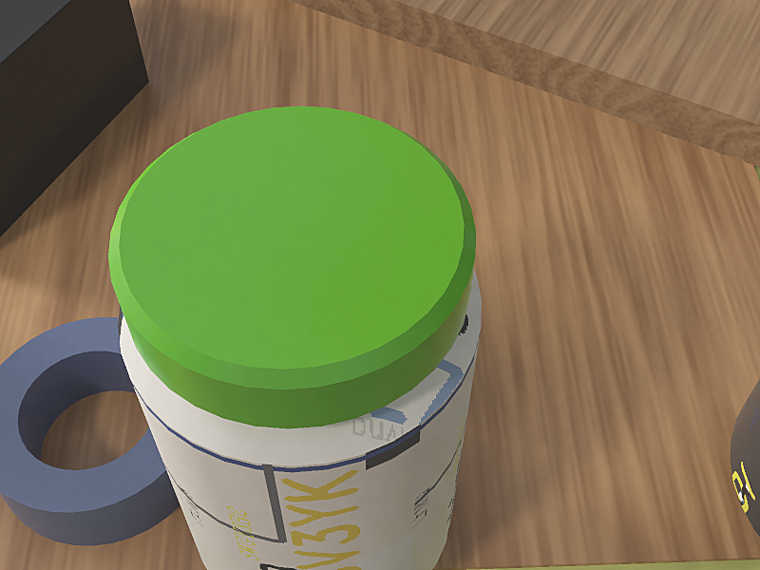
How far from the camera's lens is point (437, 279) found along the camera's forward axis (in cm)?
13.7

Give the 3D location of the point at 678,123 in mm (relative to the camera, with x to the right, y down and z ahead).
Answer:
(95, -51, 300)

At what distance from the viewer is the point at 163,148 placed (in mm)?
301

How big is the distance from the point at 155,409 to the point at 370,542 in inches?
1.94

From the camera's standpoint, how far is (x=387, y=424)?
0.143 meters

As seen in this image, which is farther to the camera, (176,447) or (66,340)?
(66,340)

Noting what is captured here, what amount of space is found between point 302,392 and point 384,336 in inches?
0.53

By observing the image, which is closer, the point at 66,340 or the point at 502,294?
the point at 66,340

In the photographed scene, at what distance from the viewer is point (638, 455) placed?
9.32 inches

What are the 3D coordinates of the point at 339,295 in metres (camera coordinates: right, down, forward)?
(-0.006, 0.002, 0.135)

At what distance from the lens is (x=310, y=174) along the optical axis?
15.0 centimetres

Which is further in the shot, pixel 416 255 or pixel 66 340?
pixel 66 340

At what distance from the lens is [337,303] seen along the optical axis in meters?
0.135

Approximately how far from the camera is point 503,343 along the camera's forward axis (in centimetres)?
25.7

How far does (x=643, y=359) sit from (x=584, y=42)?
0.372 feet

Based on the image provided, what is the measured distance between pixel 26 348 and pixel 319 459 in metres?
0.121

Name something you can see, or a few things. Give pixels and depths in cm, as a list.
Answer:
- jar (302, 337): 13.1 cm

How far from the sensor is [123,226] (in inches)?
5.63
